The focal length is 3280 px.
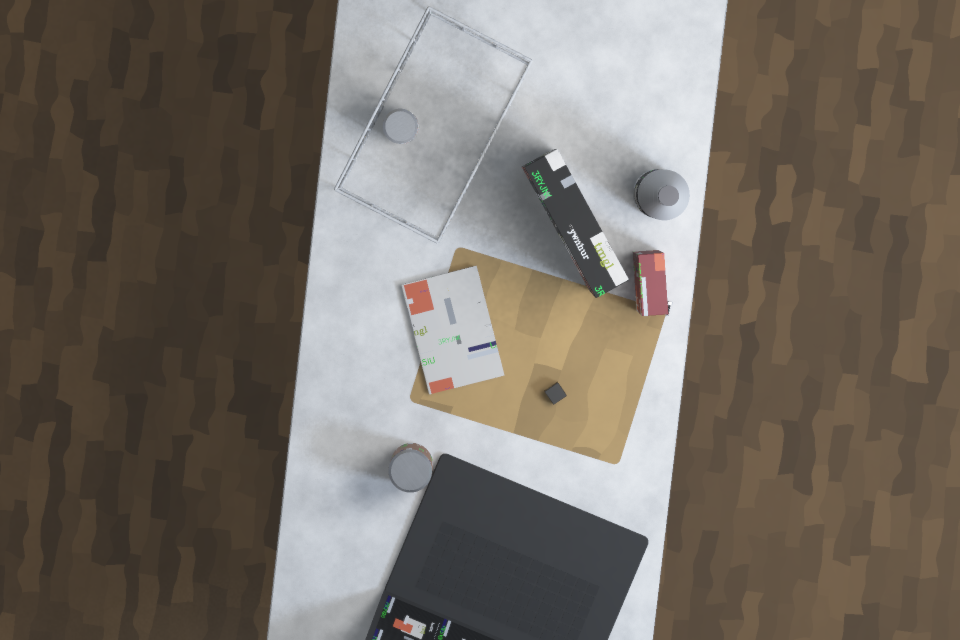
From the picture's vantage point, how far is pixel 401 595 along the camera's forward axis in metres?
5.087

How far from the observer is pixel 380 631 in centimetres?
499.6

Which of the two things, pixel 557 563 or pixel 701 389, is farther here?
pixel 701 389

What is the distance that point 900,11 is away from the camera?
5736mm

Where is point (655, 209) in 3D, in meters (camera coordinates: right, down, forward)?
(0.260, -0.164, 4.856)

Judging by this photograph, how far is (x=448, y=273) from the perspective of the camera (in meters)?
5.062

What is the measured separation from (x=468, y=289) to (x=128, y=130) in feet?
3.119

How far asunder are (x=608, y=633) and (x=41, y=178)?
1383 mm

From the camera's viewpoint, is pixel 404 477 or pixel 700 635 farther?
pixel 700 635

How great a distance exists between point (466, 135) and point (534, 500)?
575 millimetres

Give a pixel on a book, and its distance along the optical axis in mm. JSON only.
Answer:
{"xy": [452, 330], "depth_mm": 5066}

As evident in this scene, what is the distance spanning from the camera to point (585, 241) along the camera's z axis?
4788 mm

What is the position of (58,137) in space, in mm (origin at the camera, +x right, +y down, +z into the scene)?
(-739, -320, 5744)

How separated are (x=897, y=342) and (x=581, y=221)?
115.5 cm

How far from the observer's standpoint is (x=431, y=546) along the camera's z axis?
508.3 cm

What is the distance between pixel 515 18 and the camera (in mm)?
5055

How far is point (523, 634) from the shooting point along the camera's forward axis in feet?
16.700

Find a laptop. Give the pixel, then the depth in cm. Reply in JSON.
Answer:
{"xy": [504, 565], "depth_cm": 508.5}
